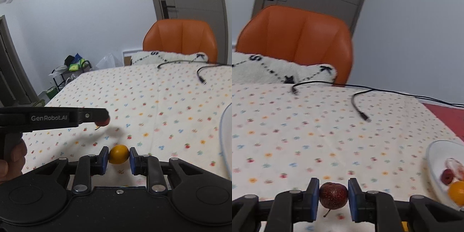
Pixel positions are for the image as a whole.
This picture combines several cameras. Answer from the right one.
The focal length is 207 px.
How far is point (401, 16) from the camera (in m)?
1.20
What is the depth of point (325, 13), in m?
1.47
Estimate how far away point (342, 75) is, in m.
0.79
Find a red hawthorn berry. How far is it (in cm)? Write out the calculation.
Pixel: (333, 195)
Endpoints: (330, 182), (337, 209)
Apparent size = sqrt((337 - 330)^2 + (209 - 182)^2) = 28 px
Actual size ≈ 2.0 cm
Distance = focal length * actual size / apparent size = 207 * 2.0 / 28 = 14.8 cm
